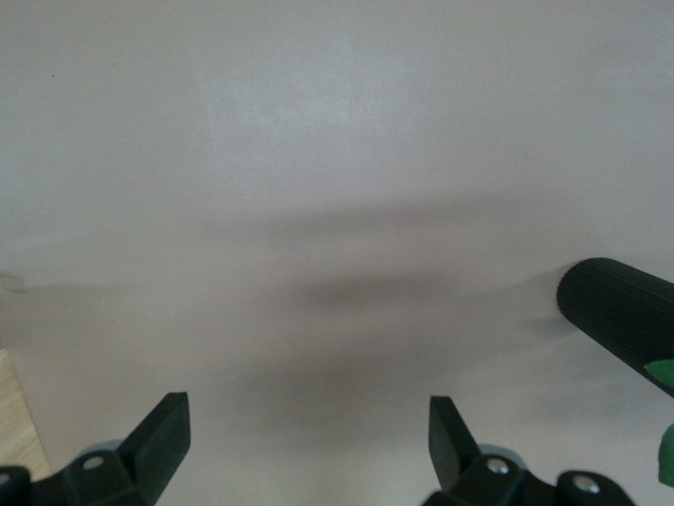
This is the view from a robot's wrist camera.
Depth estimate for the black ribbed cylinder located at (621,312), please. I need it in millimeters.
406 millimeters
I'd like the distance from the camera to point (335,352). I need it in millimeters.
531 millimeters
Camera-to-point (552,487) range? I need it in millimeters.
102 millimeters
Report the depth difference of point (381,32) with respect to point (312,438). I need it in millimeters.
-119 millimeters
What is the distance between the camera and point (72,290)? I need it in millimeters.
507 millimeters
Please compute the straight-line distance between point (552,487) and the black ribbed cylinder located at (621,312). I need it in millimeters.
381 millimeters
